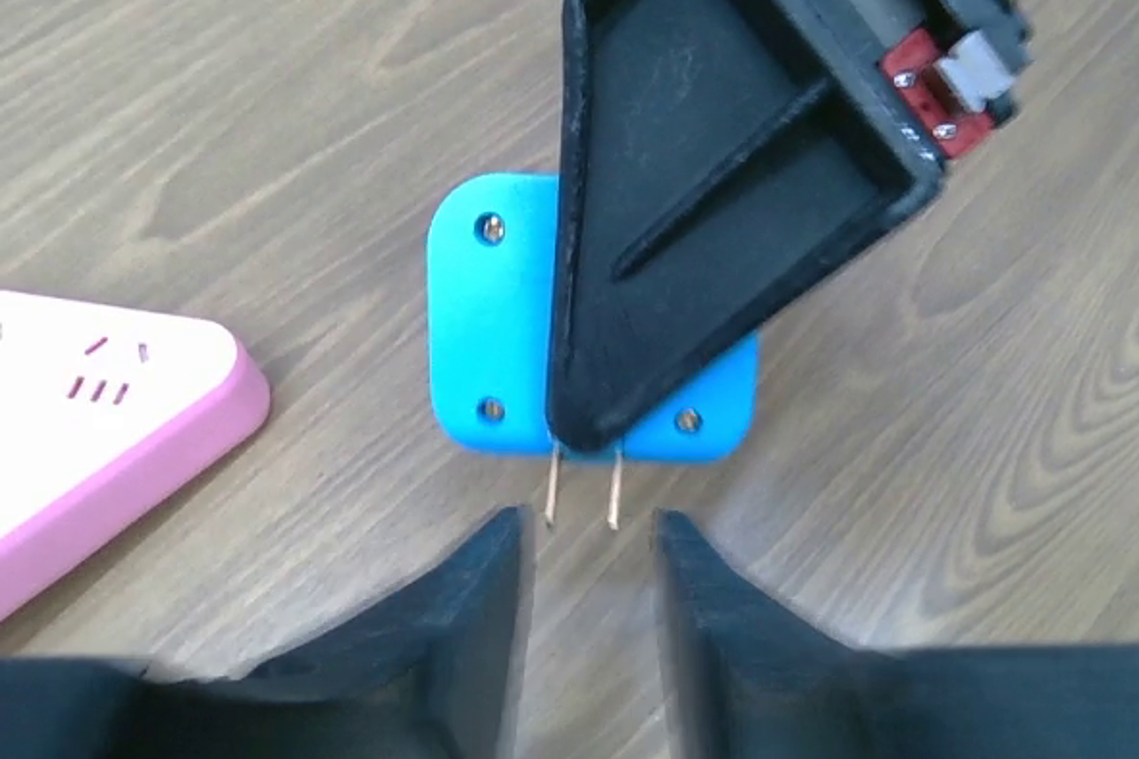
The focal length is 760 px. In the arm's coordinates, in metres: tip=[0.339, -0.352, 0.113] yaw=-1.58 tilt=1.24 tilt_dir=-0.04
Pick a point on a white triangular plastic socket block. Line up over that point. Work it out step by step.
White triangular plastic socket block: pixel (122, 401)
Where the gripper would land: (584, 593)
Error right in the image ≈ -0.129 m
Error up in the image ≈ 0.047 m
Image right, in the arm's axes = (cos(yaw), sin(yaw)) = (cos(-1.58), sin(-1.58)) = (-0.009, -1.000)
Image up, in the arm's axes = (-sin(yaw), cos(yaw)) = (1.000, -0.009)
Move = error right * image right + error up * image up = -0.129 * (-0.009, -1.000) + 0.047 * (1.000, -0.009) = (0.048, 0.129) m
Goal = tip + move = (0.339, -0.352) + (0.048, 0.129) = (0.387, -0.223) m
Length of the move = sqrt(0.048^2 + 0.129^2) = 0.138 m
Already lined up (within 0.02 m)? 0.138 >= 0.02, so no
